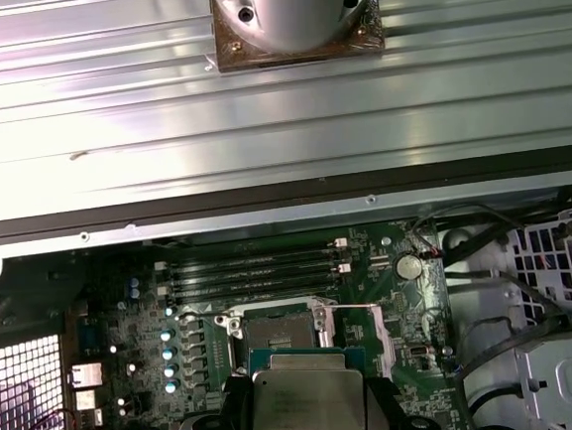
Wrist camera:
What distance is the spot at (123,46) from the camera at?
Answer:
38.9 centimetres.
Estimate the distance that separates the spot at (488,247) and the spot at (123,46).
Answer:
39.6 centimetres.
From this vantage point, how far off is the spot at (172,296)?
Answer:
31.8 centimetres.
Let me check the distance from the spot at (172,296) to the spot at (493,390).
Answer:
27.4 centimetres.
